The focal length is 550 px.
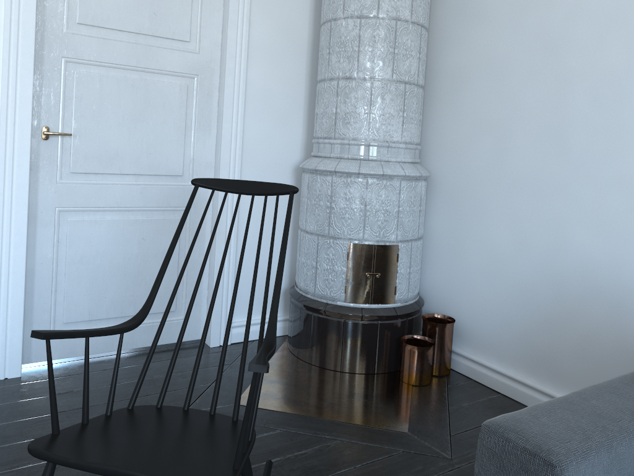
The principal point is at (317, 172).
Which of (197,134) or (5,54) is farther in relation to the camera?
(197,134)

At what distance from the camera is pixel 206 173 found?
3019 mm

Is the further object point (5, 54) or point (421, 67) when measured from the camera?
point (421, 67)

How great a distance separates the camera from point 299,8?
3.21 metres

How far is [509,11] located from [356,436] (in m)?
2.09

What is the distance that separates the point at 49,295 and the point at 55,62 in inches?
43.7

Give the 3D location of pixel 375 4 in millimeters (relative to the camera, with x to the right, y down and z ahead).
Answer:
(298, -861, 2781)

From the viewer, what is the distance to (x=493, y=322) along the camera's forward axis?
2733mm

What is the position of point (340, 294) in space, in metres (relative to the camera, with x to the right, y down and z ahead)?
(0.12, 0.63, 2.81)

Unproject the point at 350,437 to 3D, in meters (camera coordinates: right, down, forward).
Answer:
(0.13, 1.05, 2.16)

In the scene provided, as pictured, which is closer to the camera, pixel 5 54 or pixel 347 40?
pixel 5 54

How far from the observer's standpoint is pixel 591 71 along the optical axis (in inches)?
92.3

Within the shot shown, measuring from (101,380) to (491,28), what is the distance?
8.41 ft

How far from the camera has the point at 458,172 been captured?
9.70 ft

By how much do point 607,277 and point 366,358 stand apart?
47.2 inches

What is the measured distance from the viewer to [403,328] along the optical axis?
285cm

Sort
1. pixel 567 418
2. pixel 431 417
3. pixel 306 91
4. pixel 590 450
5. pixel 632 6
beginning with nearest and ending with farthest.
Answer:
pixel 590 450
pixel 567 418
pixel 632 6
pixel 431 417
pixel 306 91

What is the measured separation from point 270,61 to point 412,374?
184 cm

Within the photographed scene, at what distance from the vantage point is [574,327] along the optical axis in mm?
2374

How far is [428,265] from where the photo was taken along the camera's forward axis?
3121mm

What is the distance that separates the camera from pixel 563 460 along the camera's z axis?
1.20m

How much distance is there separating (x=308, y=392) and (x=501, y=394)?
0.95 meters

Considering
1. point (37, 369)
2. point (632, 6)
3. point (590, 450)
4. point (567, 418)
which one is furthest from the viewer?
point (37, 369)
